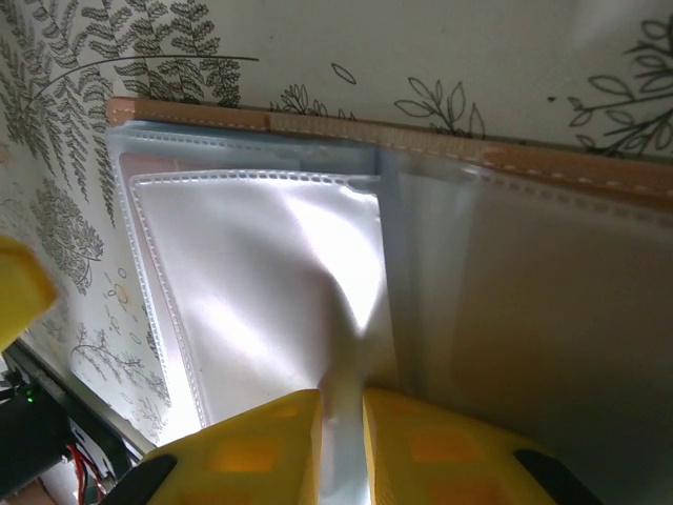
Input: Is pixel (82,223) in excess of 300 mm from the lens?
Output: No
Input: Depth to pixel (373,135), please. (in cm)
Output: 7.2 cm
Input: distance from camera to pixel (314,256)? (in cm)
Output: 8.6 cm
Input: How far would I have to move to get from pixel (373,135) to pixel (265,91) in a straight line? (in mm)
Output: 27 mm
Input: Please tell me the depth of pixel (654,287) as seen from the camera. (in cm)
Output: 5.5 cm
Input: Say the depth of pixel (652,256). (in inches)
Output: 2.1 in
